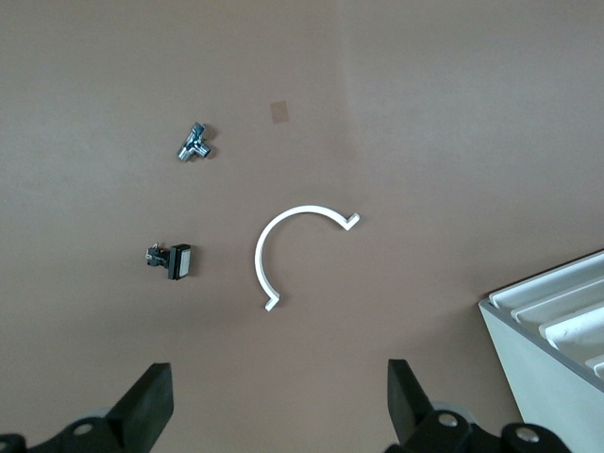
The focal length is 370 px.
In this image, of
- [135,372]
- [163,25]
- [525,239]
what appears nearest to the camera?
[163,25]

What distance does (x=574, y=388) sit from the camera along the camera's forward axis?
36.7 centimetres

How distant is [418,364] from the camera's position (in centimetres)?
58.6

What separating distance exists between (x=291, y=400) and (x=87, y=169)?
48.4 centimetres

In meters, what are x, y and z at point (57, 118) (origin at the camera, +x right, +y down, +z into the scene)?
(-0.369, -0.167, 0.539)

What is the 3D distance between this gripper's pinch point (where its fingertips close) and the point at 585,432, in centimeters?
40.9

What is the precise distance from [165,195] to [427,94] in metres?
0.417

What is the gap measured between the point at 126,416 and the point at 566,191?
0.634 m

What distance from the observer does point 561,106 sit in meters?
0.529

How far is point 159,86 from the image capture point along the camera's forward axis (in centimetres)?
53.2

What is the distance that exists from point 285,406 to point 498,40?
64.6 cm

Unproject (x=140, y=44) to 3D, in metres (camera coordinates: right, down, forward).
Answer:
(-0.238, -0.269, 0.524)

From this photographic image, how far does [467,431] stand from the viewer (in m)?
0.099

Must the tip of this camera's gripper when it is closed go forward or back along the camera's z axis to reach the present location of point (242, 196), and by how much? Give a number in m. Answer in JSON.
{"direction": "forward", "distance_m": 0.389}

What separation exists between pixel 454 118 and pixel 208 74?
1.199ft

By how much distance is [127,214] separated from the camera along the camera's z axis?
21.98 inches

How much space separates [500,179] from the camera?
54.5 cm

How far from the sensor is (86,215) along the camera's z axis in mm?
559

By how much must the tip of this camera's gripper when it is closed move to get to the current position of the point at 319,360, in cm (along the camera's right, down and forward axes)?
(3.4, 14.6, 42.3)

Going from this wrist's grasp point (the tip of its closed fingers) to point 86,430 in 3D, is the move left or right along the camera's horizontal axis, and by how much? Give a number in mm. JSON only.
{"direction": "left", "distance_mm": 51}

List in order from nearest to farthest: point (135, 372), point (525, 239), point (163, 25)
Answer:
point (163, 25) < point (525, 239) < point (135, 372)

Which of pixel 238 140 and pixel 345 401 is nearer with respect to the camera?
pixel 238 140

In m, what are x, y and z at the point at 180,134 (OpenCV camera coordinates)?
(-0.184, -0.143, 0.541)

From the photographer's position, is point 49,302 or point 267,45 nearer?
point 267,45

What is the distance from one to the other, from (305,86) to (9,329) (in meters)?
0.606

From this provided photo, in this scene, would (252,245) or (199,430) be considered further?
(199,430)

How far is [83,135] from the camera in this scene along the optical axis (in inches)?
21.36
